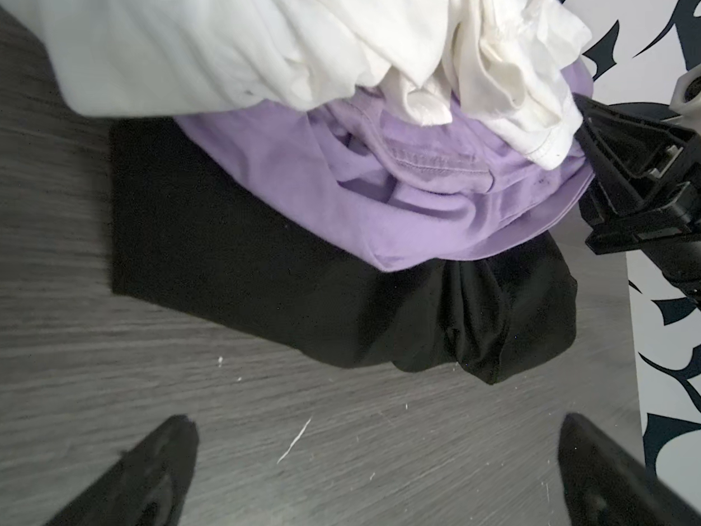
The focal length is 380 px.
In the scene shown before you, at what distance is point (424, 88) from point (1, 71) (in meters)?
0.152

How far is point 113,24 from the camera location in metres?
0.095

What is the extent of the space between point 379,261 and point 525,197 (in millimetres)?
119

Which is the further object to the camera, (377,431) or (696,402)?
(696,402)

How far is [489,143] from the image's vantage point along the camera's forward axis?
216 mm

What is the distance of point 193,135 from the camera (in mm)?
134

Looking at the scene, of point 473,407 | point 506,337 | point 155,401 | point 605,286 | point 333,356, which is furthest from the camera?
point 605,286

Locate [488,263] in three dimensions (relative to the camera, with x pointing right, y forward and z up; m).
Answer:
(0.103, 0.276, 0.001)

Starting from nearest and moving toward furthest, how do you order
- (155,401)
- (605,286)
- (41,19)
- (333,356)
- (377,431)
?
(41,19) → (155,401) → (333,356) → (377,431) → (605,286)

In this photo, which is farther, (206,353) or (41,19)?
(206,353)

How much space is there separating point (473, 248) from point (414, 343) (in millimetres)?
73

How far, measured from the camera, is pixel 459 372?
0.299 meters

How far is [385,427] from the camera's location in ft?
0.787

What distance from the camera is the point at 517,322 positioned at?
278 millimetres

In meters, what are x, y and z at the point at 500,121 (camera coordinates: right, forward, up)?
(0.077, 0.185, 0.068)

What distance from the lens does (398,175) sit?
0.183 metres

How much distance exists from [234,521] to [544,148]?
238mm

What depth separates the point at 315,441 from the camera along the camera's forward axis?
0.674ft

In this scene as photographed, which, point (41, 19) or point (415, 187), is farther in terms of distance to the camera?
point (415, 187)

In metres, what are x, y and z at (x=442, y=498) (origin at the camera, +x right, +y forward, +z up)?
(0.065, 0.275, -0.153)

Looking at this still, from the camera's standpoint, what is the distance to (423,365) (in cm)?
25.7

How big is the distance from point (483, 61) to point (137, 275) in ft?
0.518

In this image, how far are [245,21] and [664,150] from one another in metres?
0.269
